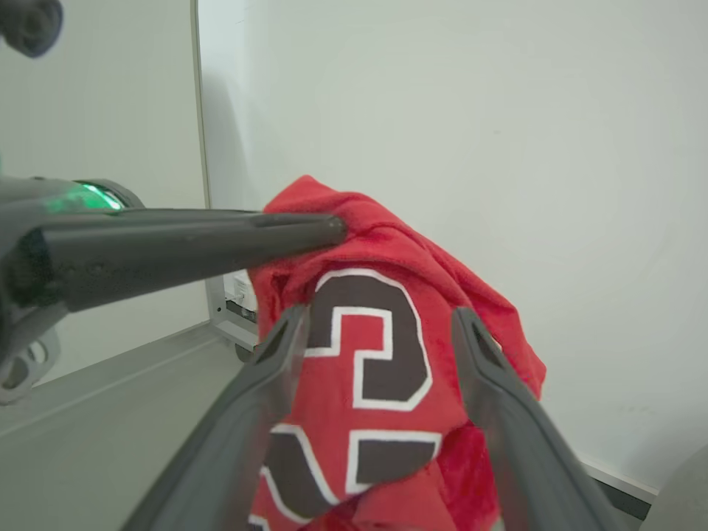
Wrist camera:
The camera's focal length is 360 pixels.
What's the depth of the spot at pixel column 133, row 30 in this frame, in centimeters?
72 centimeters
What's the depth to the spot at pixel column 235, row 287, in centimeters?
100 centimeters
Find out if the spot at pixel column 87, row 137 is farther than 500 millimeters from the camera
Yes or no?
yes
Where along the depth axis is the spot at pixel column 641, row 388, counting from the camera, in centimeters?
51 centimeters
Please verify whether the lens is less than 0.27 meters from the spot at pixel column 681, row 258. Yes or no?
no
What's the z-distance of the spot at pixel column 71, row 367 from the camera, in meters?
0.75 meters
